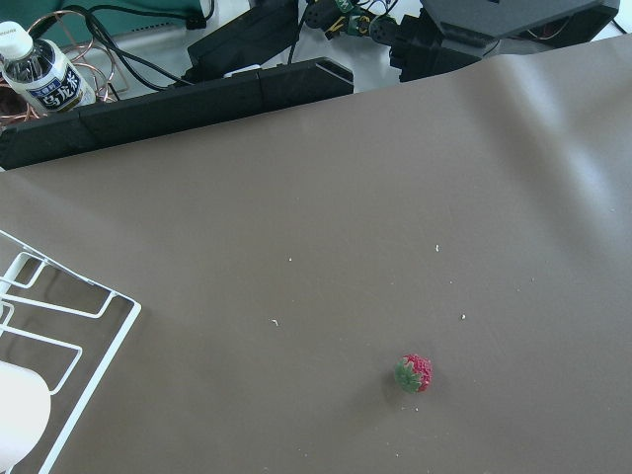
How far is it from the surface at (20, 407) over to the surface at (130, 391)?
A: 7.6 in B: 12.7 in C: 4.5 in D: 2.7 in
C
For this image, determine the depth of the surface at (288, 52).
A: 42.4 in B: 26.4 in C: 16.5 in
B
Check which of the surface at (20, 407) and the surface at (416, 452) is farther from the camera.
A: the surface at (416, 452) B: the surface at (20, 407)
A
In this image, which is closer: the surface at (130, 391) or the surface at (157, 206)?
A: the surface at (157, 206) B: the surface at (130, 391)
B
